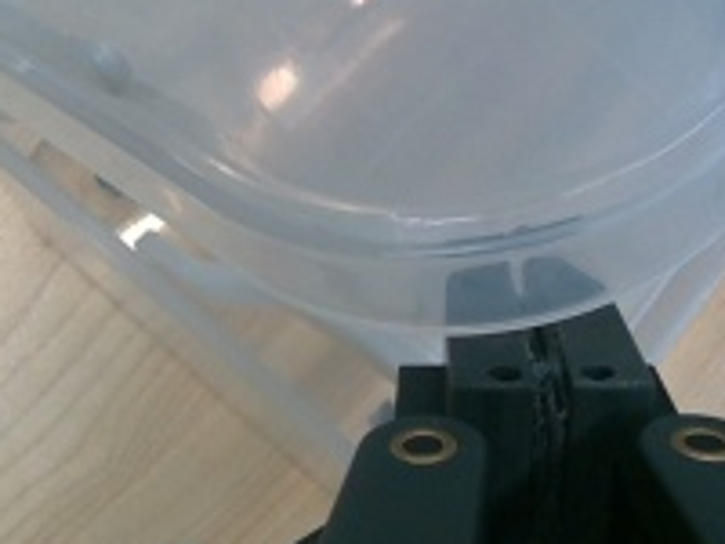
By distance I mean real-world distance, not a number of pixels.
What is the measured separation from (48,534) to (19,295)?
0.073 m

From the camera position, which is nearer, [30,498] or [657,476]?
[657,476]

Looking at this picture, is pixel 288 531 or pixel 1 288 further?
pixel 1 288

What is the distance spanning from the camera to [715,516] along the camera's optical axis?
62mm

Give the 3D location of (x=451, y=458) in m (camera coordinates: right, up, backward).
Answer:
(0.009, -0.018, -0.075)

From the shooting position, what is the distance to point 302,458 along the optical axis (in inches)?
9.55

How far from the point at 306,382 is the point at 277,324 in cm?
2.1

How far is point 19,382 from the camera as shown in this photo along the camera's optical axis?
24.5 cm

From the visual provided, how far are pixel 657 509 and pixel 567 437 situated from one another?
1.7 centimetres

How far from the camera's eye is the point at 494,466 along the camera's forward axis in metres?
0.086

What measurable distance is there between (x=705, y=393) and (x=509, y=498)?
20.5 cm

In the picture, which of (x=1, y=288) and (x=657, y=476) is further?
(x=1, y=288)

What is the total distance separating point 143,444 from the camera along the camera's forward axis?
241 mm

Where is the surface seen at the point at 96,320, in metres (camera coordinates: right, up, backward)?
(-0.081, -0.016, -0.253)

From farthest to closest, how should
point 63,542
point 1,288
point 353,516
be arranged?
point 1,288, point 63,542, point 353,516

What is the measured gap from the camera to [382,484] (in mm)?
72

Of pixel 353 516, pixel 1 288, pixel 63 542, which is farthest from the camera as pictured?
pixel 1 288

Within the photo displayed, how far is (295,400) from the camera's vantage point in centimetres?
24.9

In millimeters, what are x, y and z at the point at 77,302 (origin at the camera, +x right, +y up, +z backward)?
(-87, -10, -255)

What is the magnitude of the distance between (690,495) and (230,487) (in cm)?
19.2

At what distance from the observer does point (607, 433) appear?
0.273 ft

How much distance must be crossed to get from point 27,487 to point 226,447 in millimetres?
56

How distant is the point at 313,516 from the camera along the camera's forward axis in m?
0.237
